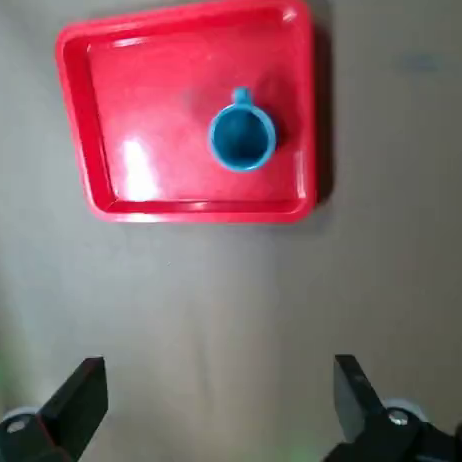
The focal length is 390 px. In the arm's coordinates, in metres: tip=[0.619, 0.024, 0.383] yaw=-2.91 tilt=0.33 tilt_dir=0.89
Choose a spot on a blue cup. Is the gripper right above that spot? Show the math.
Blue cup: pixel (241, 129)
Spot straight below the gripper: (311, 183)
Gap right in the picture ≈ -0.093 m
Gap up in the picture ≈ 0.062 m
Picture right, in the arm's axes = (cos(yaw), sin(yaw)) = (cos(-2.91), sin(-2.91)) = (-0.973, -0.230)
Picture up, in the arm's axes = (-sin(yaw), cos(yaw)) = (0.230, -0.973)
Move = gap right × picture right + gap up × picture up = -0.093 × (-0.973, -0.230) + 0.062 × (0.230, -0.973) = (0.105, -0.039) m
Target = tip + move = (0.619, 0.024) + (0.105, -0.039) = (0.724, -0.015) m
Distance to move = √(0.105² + (-0.039)²) = 0.112 m
Lined up (within 0.02 m)? 0.112 ≥ 0.02, so no
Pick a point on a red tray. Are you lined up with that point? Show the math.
Red tray: pixel (148, 77)
Spot straight below the gripper: (311, 183)
Gap right in the picture ≈ -0.222 m
Gap up in the picture ≈ 0.127 m
Picture right, in the arm's axes = (cos(yaw), sin(yaw)) = (cos(-2.91), sin(-2.91)) = (-0.973, -0.230)
Picture up, in the arm's axes = (-sin(yaw), cos(yaw)) = (0.230, -0.973)
Move = gap right × picture right + gap up × picture up = -0.222 × (-0.973, -0.230) + 0.127 × (0.230, -0.973) = (0.245, -0.073) m
Target = tip + move = (0.619, 0.024) + (0.245, -0.073) = (0.864, -0.049) m
Distance to move = √(0.245² + (-0.073)²) = 0.256 m
Lined up (within 0.02 m)? 0.256 ≥ 0.02, so no
